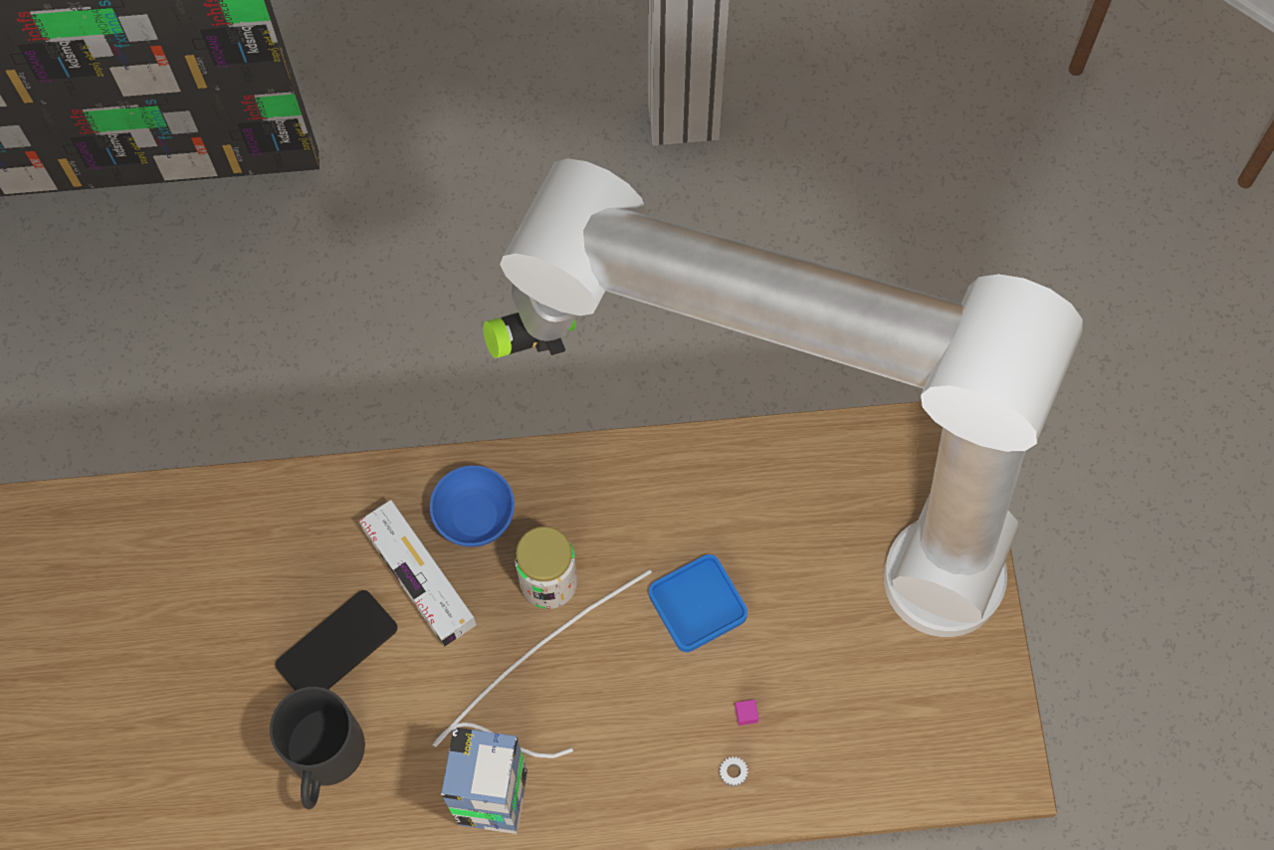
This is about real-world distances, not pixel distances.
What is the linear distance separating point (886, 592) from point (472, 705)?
510 mm

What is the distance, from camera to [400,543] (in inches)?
87.92

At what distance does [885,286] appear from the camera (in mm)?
1725

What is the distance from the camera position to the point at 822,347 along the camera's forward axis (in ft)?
5.727

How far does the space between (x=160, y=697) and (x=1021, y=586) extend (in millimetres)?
1563

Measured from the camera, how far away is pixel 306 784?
207.4 centimetres

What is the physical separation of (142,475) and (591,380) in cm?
115.9

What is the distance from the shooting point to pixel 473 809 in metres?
2.028

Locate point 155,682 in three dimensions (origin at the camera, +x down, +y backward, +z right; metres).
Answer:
(0.304, -2.212, -0.569)

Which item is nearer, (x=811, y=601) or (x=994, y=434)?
(x=994, y=434)

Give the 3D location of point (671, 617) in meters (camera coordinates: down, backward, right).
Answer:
(0.230, -2.235, 0.041)

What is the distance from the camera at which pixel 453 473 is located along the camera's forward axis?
226.1 cm

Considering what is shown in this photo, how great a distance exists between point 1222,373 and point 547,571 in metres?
1.674

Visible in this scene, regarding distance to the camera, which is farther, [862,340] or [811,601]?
[811,601]

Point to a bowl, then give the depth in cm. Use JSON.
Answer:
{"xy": [472, 506], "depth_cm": 228.6}

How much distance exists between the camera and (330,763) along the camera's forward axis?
207.8cm

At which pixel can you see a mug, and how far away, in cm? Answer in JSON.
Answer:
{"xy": [317, 740], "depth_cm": 218.2}

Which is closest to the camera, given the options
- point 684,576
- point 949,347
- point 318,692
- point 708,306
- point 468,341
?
point 949,347

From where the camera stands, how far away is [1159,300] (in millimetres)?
3382
